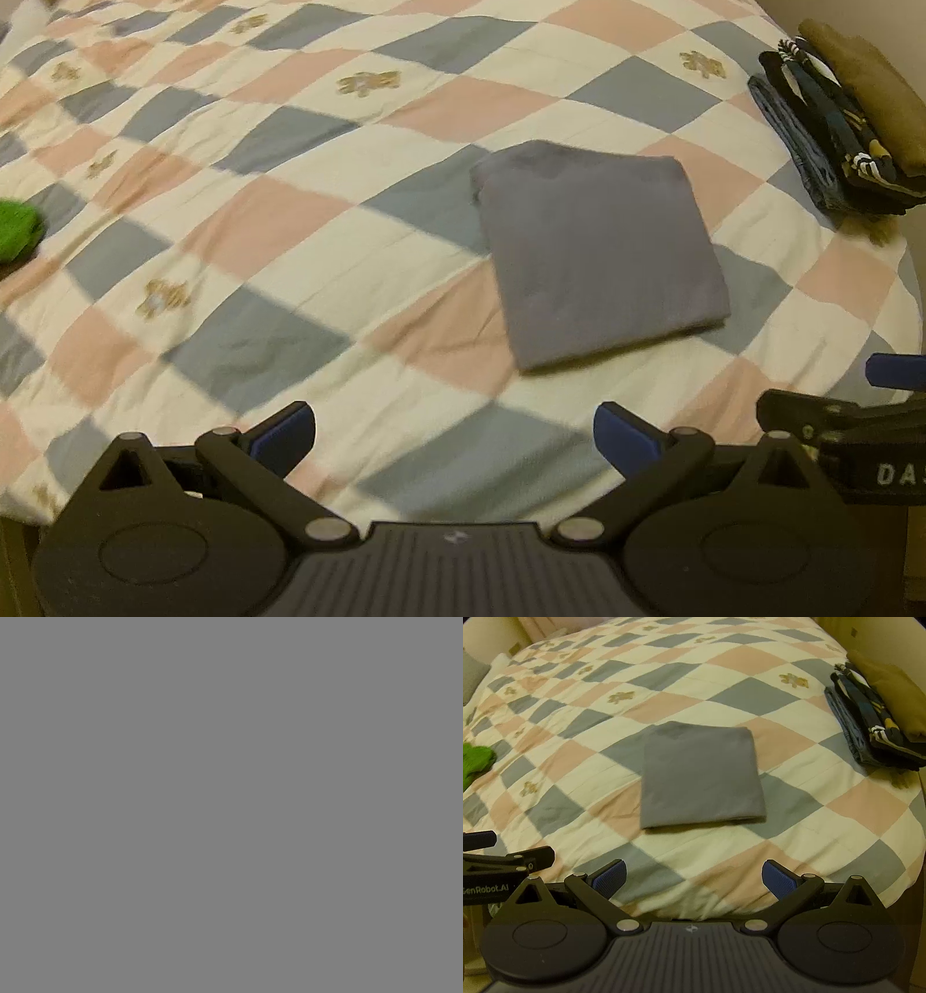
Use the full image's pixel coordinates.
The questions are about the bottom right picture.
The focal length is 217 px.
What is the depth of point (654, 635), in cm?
66.1
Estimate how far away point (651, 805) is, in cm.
38.7
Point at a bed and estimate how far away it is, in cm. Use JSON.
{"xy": [795, 842], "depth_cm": 33.3}
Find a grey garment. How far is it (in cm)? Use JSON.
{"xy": [701, 778], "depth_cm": 37.3}
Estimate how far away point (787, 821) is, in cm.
35.0
